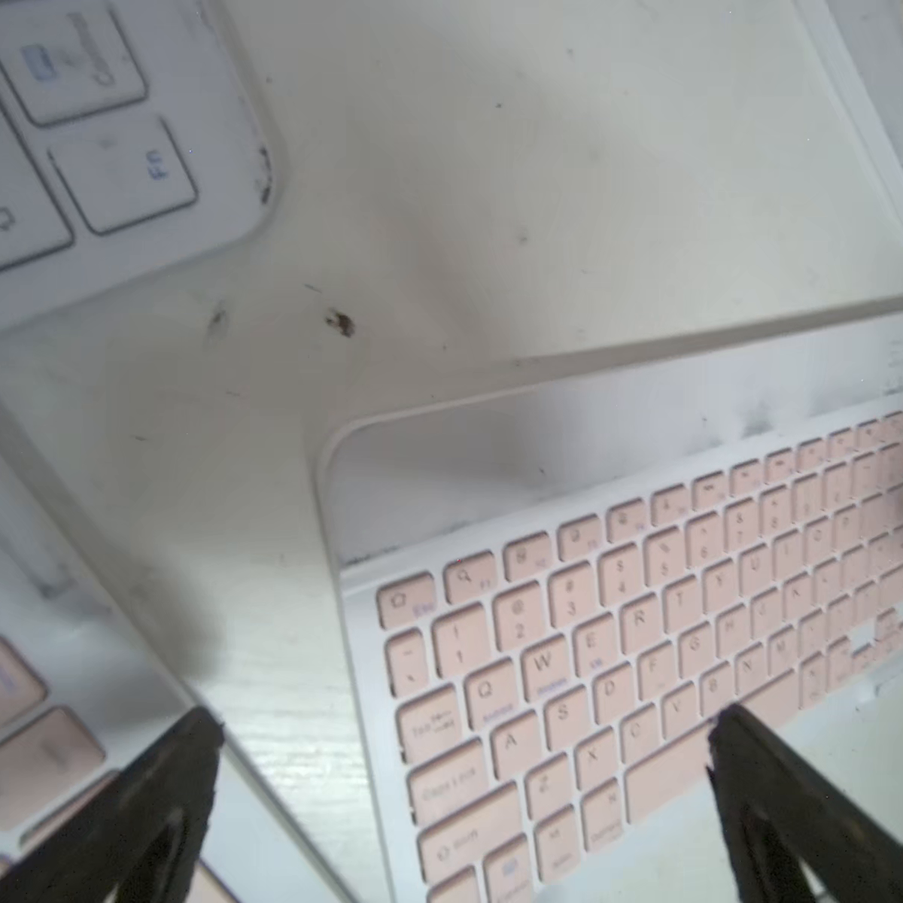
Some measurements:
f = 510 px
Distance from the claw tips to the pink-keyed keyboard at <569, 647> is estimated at 6 centimetres.
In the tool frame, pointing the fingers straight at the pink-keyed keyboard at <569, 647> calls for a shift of 3 centimetres right and 3 centimetres down.
